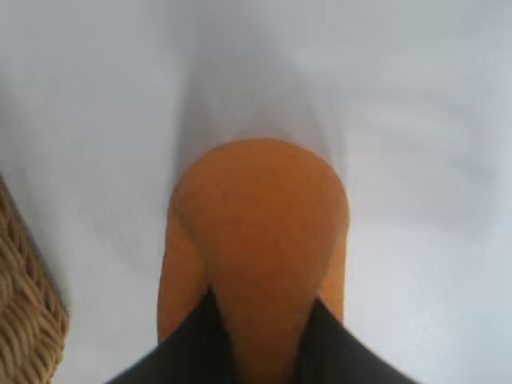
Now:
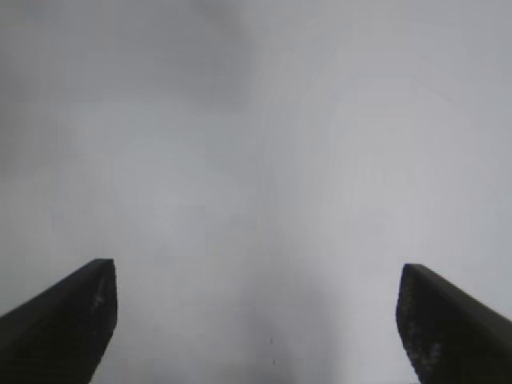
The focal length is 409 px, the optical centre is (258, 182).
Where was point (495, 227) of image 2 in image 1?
out of view
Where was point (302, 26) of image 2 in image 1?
out of view
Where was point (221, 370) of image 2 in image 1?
out of view
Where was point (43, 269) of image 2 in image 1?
out of view
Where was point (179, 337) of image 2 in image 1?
out of view
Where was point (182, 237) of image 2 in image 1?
out of view
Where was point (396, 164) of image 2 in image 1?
out of view
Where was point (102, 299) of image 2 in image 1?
on the gripper
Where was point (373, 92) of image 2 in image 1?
out of view
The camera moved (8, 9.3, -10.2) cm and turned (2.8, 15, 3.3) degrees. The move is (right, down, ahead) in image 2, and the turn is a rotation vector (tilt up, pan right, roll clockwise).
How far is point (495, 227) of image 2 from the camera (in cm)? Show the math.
In image 1: out of view, so can't triangulate
Depth by eye: about 28.6 cm
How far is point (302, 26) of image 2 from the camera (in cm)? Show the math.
In image 1: out of view, so can't triangulate
Depth by eye: about 24.2 cm
